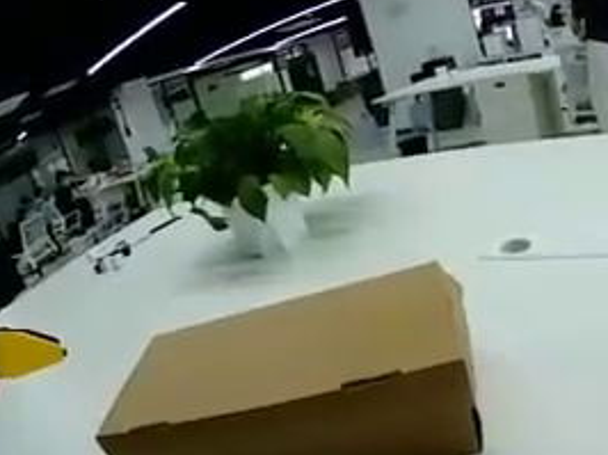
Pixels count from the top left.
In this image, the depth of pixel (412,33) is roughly 5.43 m.
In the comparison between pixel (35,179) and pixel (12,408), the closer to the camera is pixel (12,408).
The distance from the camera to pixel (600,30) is 2.15 m.
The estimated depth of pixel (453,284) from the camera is 0.39 m.
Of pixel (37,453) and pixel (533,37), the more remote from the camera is pixel (533,37).
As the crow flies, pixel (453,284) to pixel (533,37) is 5.36 m.
